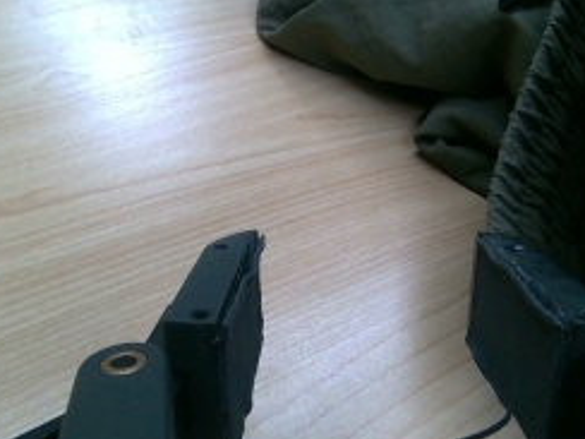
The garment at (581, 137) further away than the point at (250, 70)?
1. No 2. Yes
1.
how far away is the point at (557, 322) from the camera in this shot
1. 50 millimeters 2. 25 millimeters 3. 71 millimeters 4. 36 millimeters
3.
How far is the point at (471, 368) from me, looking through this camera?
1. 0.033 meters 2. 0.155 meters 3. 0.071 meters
2.
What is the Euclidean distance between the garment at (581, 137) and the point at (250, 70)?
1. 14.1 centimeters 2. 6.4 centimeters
1.
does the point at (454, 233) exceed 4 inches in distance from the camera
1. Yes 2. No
1.
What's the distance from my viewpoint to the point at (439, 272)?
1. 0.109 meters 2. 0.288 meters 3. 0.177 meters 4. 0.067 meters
3.
